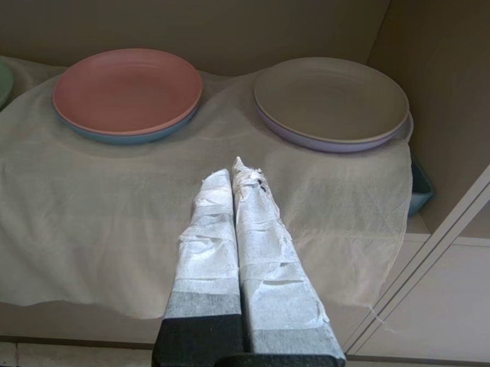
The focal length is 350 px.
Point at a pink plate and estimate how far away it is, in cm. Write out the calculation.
Pixel: (127, 93)
Edge pixels: (53, 92), (201, 92)
Size in the image = 201 - 53 = 148 px
Actual size ~ 19.2 cm
Depth = focal length * actual size / size in the image = 350 * 19.2 / 148 = 45.4 cm
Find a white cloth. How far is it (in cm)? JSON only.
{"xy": [18, 213], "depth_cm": 41.9}
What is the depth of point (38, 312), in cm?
61.2
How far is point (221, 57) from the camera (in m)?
0.633
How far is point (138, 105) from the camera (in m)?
0.475
